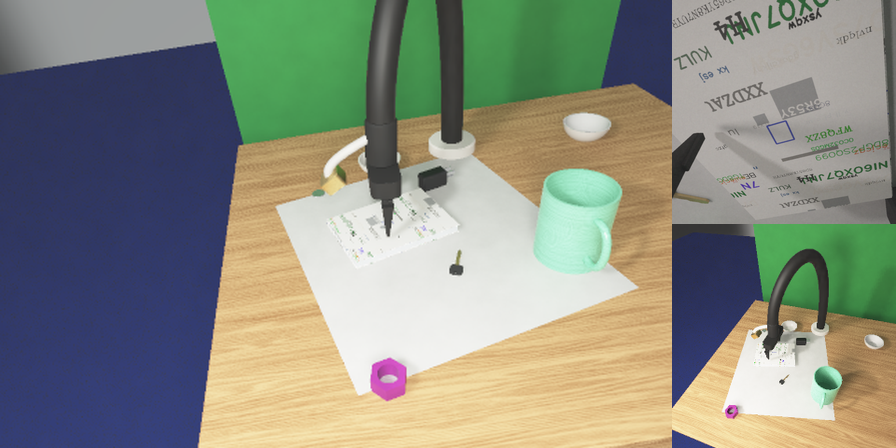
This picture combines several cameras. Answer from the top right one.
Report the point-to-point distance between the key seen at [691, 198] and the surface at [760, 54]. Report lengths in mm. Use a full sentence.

Measured point to point, the key seen at [691, 198] and the surface at [760, 54] are 157 mm apart.

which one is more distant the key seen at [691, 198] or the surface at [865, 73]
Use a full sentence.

From the camera's viewpoint, the farther of the key seen at [691, 198] and the surface at [865, 73] is the key seen at [691, 198].

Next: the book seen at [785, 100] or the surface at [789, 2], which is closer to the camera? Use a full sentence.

Of the surface at [789, 2] and the book seen at [785, 100], the one nearer the lens is the surface at [789, 2].

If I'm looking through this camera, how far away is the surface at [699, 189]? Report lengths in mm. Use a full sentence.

The range from the camera to the surface at [699, 189] is 160 mm.

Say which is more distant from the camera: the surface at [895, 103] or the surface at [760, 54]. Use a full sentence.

Ranking the surface at [895, 103] and the surface at [760, 54] by depth, the farther comes out as the surface at [895, 103].

